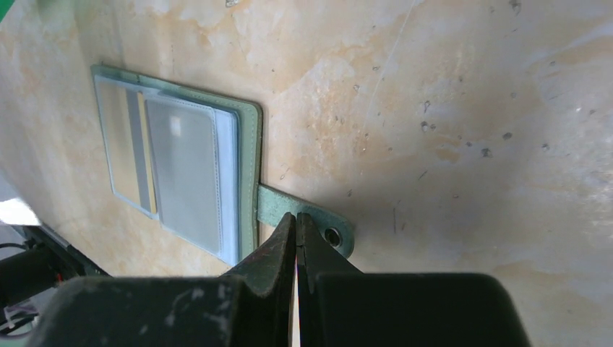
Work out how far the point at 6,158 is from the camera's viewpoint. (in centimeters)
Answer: Roughly 46.0 cm.
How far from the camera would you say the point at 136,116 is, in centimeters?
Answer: Roughly 19.7 cm.
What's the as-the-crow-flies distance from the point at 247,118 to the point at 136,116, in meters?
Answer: Roughly 0.094 m.
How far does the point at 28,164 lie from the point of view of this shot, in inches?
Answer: Roughly 15.9 in.
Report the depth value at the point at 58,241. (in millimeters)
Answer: Roughly 426 mm.
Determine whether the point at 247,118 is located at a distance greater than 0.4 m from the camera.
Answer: Nope.
